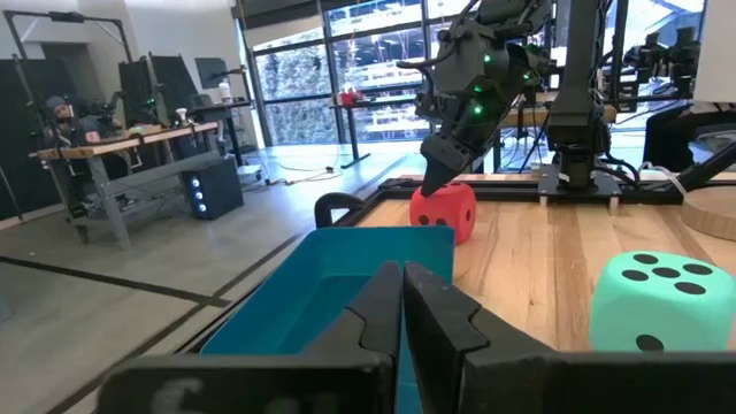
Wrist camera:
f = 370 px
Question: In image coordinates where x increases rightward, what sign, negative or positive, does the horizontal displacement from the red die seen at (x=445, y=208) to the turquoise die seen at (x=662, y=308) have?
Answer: positive

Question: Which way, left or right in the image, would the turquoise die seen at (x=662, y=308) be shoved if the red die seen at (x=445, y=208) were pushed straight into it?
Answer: right

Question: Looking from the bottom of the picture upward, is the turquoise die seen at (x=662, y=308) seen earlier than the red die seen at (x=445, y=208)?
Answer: yes

